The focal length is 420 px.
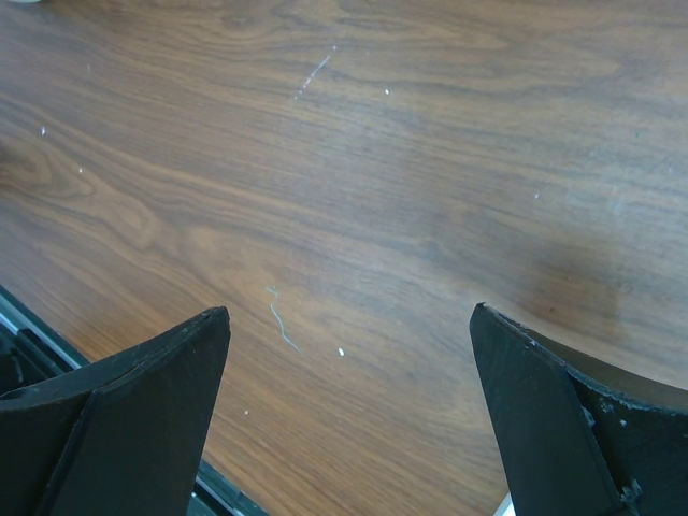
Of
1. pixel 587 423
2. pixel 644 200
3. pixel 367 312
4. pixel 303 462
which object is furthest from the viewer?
pixel 303 462

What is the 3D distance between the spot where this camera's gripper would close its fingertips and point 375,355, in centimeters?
14.1

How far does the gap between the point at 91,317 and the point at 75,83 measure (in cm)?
24.7

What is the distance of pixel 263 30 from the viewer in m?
0.311

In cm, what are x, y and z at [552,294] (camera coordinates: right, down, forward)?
(10.8, 1.6, 22.7)

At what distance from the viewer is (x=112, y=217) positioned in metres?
0.419

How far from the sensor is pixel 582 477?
3.08 inches

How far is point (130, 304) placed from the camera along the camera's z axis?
41.4 cm

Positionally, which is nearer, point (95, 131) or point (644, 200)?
point (644, 200)

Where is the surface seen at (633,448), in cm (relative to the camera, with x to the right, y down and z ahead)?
(4.3, 2.8, 6.4)

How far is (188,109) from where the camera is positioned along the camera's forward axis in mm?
355

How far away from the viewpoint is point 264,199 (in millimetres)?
321

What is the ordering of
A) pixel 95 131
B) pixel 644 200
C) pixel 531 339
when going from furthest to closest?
pixel 95 131, pixel 644 200, pixel 531 339

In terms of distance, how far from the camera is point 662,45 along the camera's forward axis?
0.644ft

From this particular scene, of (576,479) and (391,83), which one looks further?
(391,83)

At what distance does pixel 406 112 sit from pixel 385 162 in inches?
1.30

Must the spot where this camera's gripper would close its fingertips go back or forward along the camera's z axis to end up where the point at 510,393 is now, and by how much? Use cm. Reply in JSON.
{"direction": "back", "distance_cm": 3.6}

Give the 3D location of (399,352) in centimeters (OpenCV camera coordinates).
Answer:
(3.0, 5.7, 27.4)

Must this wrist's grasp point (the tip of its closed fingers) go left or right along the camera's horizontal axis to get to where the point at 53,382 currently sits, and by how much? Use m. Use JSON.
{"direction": "left", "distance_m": 0.058}

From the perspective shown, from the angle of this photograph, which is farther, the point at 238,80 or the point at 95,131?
the point at 95,131

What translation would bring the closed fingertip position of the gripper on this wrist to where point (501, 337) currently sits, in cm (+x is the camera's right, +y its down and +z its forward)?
(4.4, 0.3, -3.0)

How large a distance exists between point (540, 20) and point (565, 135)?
63mm

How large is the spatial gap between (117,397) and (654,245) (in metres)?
0.230

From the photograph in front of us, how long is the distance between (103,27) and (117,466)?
1.528ft

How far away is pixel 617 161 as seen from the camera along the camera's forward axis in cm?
20.8

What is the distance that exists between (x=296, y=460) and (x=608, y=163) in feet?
0.946

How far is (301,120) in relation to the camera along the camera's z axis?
0.300 metres
